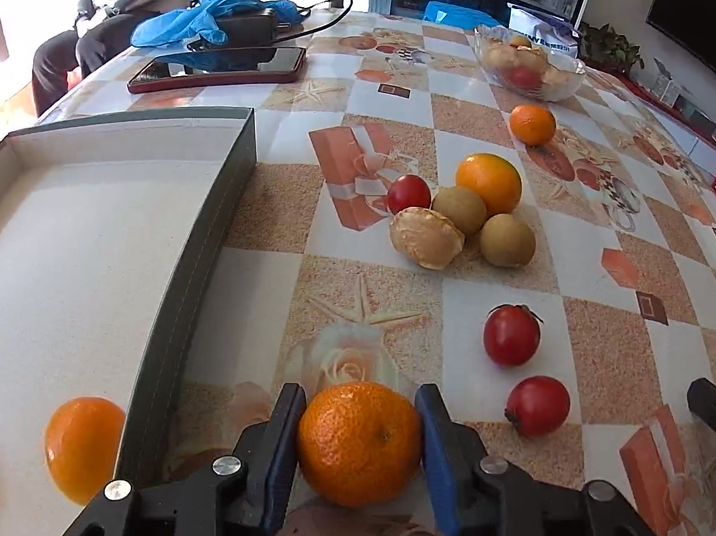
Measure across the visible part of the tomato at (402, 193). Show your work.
Physical span ≈ 2.2 cm
Edges: (386, 197), (430, 189)
Apparent span = sqrt((430 - 386)^2 + (197 - 189)^2) = 45 px
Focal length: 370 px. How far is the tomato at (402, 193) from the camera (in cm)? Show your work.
Depth = focal length * physical span / apparent span = 370 * 2.2 / 45 = 18.1 cm
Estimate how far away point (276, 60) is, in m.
0.274
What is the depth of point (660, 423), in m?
0.132
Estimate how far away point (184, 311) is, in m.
0.125
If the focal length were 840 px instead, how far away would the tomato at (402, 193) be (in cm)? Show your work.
Depth = focal length * physical span / apparent span = 840 * 2.2 / 45 = 41.1 cm
